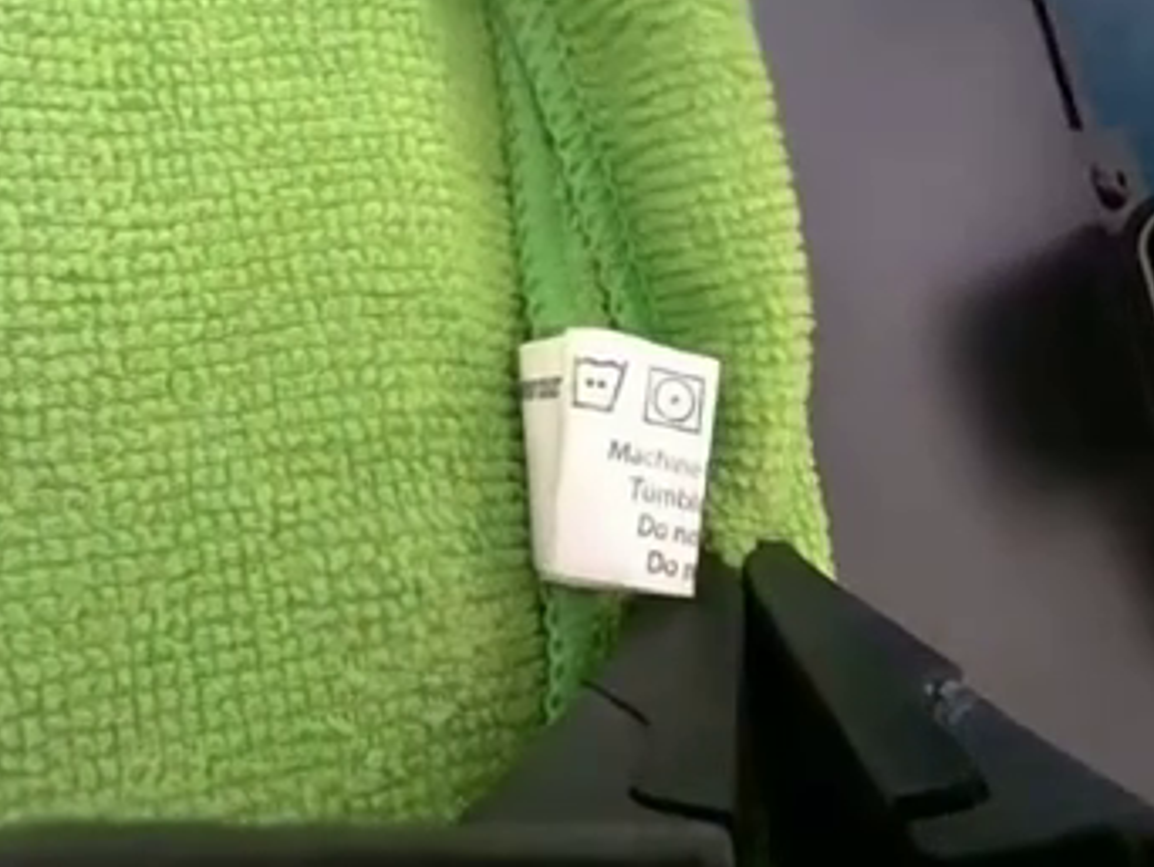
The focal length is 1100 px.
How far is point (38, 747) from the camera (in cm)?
8.1
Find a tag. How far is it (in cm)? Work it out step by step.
Position in the image: (625, 467)
Edges: (596, 590), (622, 331)
Apparent size = √((622 - 596)² + (590 - 331)²) = 260 px
Actual size ≈ 2.3 cm
Distance from the camera = focal length × actual size / apparent size = 1100 × 2.3 / 260 = 9.7 cm
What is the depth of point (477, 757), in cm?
9.6
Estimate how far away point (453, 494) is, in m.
0.101
